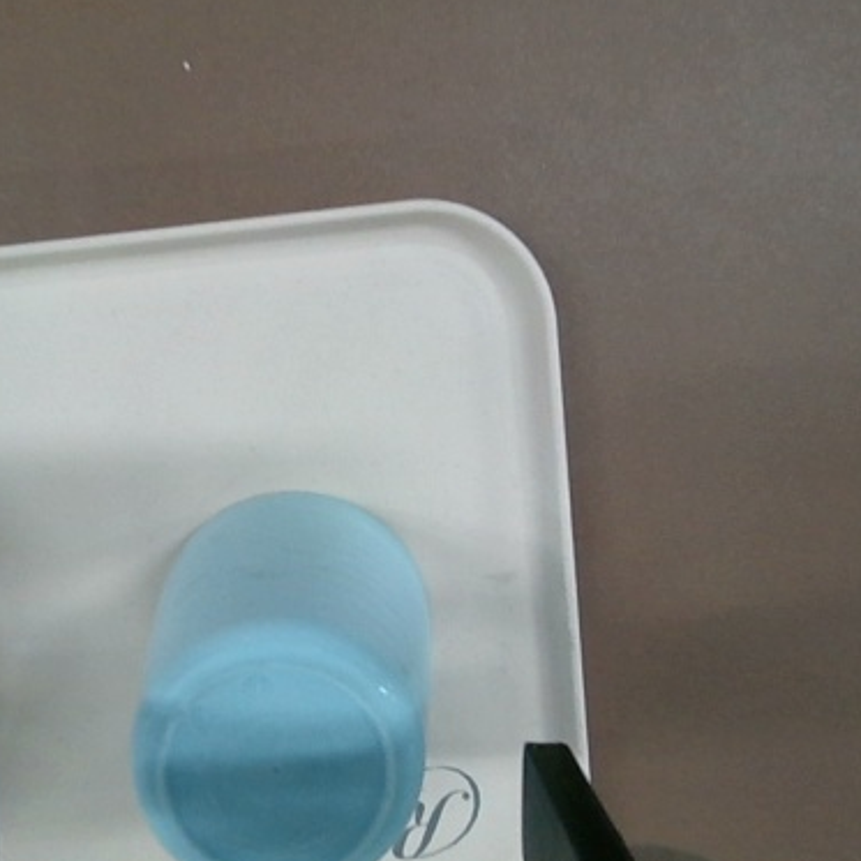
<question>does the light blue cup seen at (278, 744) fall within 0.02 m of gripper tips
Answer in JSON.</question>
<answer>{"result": true}</answer>
